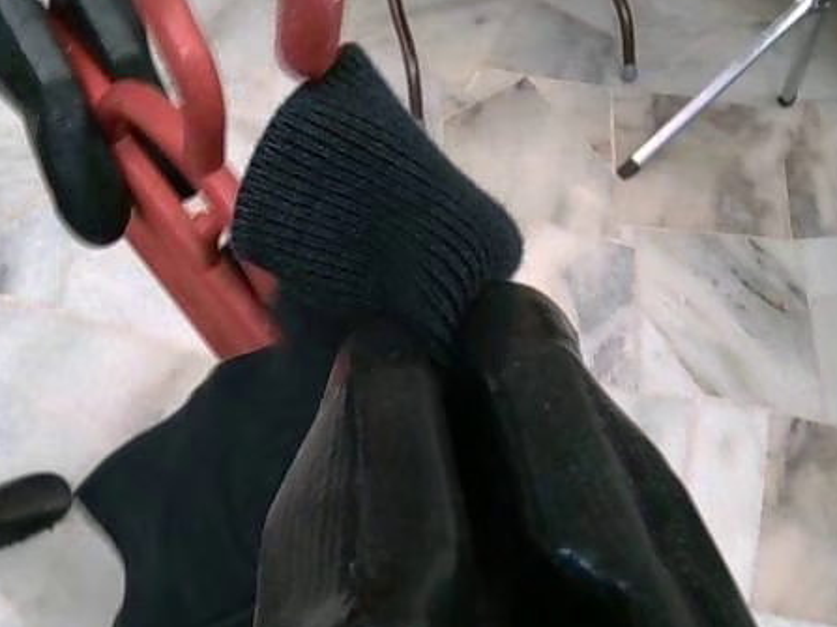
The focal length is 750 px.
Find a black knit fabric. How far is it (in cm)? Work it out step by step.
Position in the image: (367, 229)
Opposite edges: (303, 301), (433, 146)
Size in the image = √((433 − 303)² + (301 − 146)²) = 202 px
Physical size ≈ 2.3 cm
Depth = focal length × physical size / size in the image = 750 × 2.3 / 202 = 8.5 cm
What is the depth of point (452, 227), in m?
0.080
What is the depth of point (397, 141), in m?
0.083
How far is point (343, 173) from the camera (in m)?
0.083
